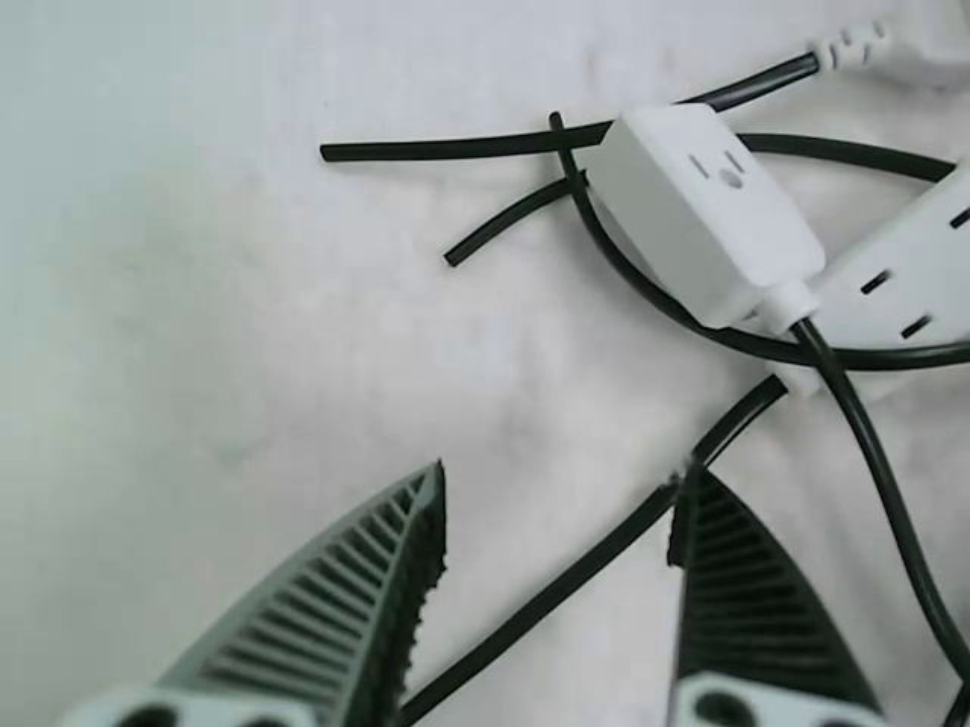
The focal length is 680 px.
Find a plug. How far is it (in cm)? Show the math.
Location: (722, 238)
Endpoints: (631, 110), (786, 327)
Size in pixels = sqrt((786 - 631)**2 + (327 - 110)**2) = 267 px
True size ~ 5.5 cm
Distance from the camera = focal length * true size / size in pixels = 680 * 5.5 / 267 = 14.0 cm
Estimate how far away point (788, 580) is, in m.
0.099
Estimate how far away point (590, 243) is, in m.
0.173
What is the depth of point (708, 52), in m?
0.176
